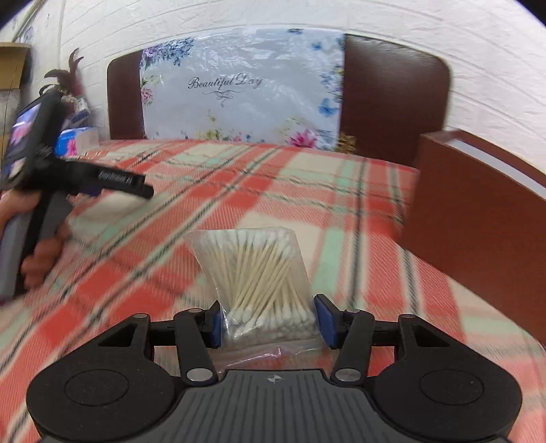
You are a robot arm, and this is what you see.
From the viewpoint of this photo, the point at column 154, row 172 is 33.3 cm away.
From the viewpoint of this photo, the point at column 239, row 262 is 13.8 cm away.
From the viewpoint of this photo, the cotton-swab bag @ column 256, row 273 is 13.3 cm away.
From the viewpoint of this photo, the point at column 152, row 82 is 46.1 cm away.
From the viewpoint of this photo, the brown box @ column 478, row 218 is 14.3 cm away.
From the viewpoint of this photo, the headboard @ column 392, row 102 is 37.0 cm away.
